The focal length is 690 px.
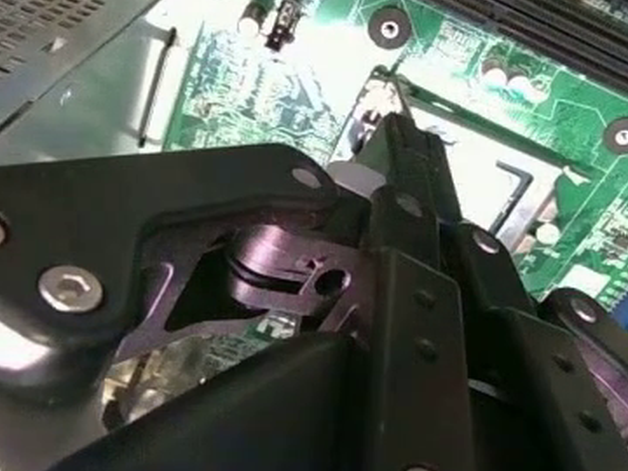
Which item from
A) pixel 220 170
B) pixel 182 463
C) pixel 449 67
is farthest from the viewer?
pixel 449 67

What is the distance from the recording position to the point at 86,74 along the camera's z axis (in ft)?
0.48

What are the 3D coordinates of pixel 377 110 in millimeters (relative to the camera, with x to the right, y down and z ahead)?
(19, -36, 200)

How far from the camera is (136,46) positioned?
184mm

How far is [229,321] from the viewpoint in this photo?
0.11 meters

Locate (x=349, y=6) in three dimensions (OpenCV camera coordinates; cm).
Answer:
(1.0, -6.3, 18.6)

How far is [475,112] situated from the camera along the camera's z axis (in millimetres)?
198

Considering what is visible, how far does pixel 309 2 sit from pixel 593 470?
0.15 m

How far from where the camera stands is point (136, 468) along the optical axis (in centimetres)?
6.3

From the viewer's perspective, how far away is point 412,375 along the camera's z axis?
7.9cm

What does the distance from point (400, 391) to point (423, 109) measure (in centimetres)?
13.4

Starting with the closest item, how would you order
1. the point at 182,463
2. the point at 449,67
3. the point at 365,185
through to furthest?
the point at 182,463, the point at 365,185, the point at 449,67

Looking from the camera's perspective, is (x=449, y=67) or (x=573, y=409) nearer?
(x=573, y=409)

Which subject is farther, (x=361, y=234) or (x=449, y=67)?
(x=449, y=67)

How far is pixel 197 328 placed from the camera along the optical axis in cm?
10.7

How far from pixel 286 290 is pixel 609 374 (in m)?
0.05

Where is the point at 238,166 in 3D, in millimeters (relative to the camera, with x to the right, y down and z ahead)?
(-12, -11, 108)

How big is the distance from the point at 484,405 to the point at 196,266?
0.05 metres

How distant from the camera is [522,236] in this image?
0.22 meters

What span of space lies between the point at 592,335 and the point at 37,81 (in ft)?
0.36

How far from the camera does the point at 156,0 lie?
17.6 centimetres

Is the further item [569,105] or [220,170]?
[569,105]

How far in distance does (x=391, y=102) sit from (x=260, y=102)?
0.04m
